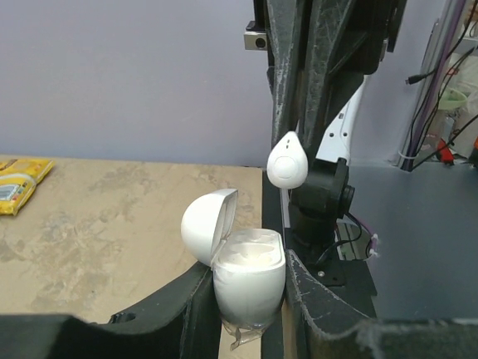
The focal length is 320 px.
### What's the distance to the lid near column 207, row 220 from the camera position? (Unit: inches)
Roughly 4.3 in from the viewpoint.

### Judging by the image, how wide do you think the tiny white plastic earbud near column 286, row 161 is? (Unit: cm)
I'd say 1.5 cm.

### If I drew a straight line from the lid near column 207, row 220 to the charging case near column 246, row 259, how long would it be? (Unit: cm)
The distance is about 1.8 cm.

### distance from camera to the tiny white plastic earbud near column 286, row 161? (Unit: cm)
About 12.2 cm from the camera.

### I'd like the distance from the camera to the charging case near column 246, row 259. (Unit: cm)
Close to 10.8 cm.

